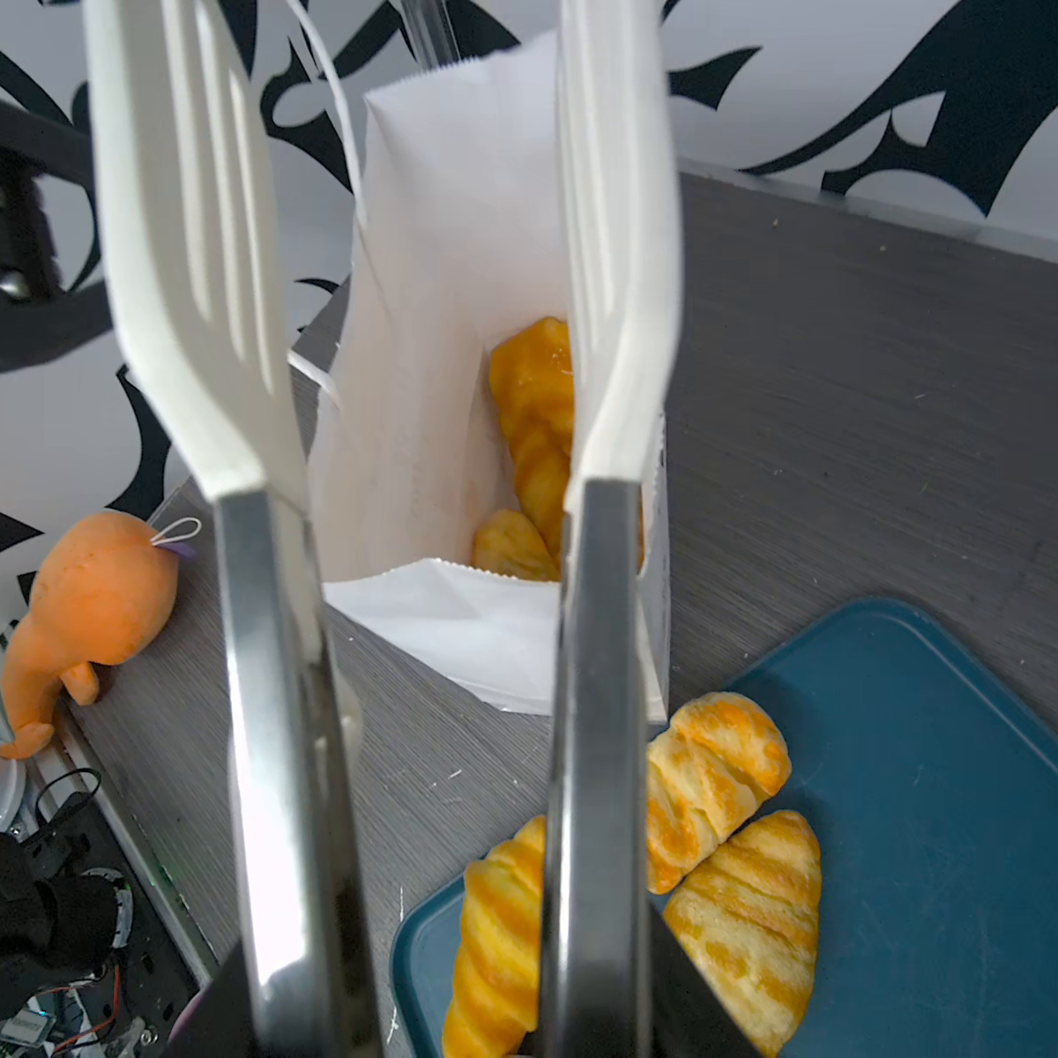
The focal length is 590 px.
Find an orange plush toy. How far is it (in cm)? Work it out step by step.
Location: (89, 596)
Edges: (3, 700), (153, 540)
Size in the image = √((153 − 3)² + (700 − 540)²) = 219 px
True size ≈ 19.2 cm
Distance from the camera = focal length × true size ÷ size in the image = 590 × 19.2 ÷ 219 = 51.7 cm
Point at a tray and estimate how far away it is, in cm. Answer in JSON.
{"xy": [1024, 825], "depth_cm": 29.6}
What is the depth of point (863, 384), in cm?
41.0
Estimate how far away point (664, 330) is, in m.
0.064
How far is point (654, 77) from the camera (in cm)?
6.7
